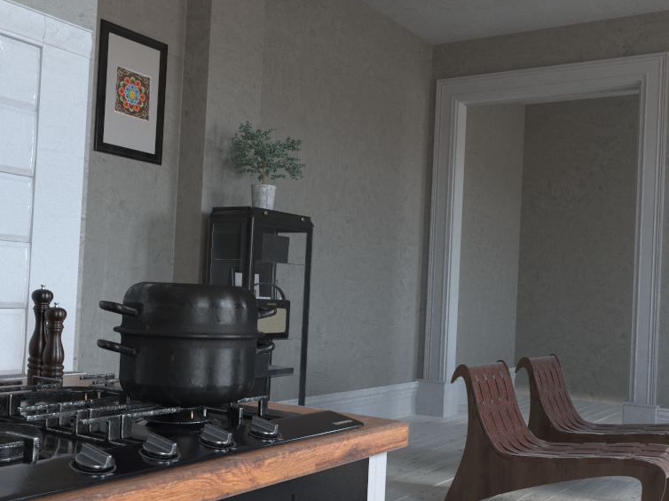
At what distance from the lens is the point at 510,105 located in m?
8.71

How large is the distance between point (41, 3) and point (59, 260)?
0.48 m

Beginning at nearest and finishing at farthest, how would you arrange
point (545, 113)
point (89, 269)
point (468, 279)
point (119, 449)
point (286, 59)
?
point (119, 449) → point (89, 269) → point (286, 59) → point (468, 279) → point (545, 113)

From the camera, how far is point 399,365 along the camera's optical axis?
22.0 ft

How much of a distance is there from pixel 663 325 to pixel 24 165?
213 inches

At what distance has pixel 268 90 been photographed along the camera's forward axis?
17.0 ft

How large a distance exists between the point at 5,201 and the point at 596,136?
26.4ft

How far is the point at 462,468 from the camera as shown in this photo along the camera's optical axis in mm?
3744

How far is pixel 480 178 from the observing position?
26.4 ft

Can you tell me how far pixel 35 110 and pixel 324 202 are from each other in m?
4.31

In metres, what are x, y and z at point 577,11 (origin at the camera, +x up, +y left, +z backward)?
(1.85, -1.88, -6.14)

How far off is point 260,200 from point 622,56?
11.3 ft

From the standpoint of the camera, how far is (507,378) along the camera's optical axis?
13.4 ft

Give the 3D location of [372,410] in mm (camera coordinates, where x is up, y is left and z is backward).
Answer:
(-1296, -304, -6295)

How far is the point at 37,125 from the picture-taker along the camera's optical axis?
4.76 feet

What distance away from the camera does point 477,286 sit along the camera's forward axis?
8.04 m

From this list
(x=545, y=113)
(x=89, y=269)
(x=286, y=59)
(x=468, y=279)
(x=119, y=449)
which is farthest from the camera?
(x=545, y=113)

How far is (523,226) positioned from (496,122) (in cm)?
131

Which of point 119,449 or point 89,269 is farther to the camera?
point 89,269

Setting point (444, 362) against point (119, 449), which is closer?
point (119, 449)

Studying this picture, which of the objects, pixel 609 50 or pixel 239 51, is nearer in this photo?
pixel 239 51

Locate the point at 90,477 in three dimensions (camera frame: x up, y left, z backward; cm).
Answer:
(-20, 21, -68)

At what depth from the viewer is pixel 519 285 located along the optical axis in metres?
8.94
